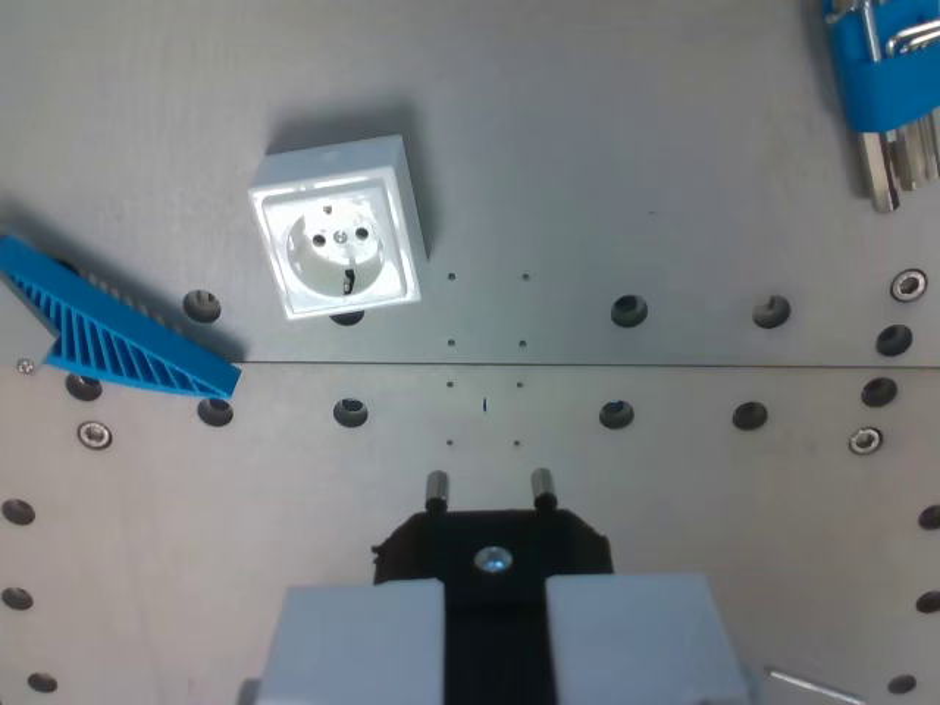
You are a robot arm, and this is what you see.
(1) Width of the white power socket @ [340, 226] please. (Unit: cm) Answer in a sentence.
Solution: A grasp on the white power socket @ [340, 226] requires a jaw opening of about 6.4 cm.
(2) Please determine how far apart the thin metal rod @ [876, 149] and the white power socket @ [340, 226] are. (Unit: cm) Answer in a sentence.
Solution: The straight-line distance between the thin metal rod @ [876, 149] and the white power socket @ [340, 226] is 23.5 cm.
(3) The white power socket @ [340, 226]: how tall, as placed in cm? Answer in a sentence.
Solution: In this pose, the height of the white power socket @ [340, 226] is 5.3 cm.
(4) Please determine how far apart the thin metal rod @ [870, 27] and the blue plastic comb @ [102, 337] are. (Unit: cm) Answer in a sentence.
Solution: In the real scene, the thin metal rod @ [870, 27] and the blue plastic comb @ [102, 337] are separated by 35.3 cm, point to point.
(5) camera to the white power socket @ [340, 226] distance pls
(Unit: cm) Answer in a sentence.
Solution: The white power socket @ [340, 226] sits 38.3 cm from the camera.
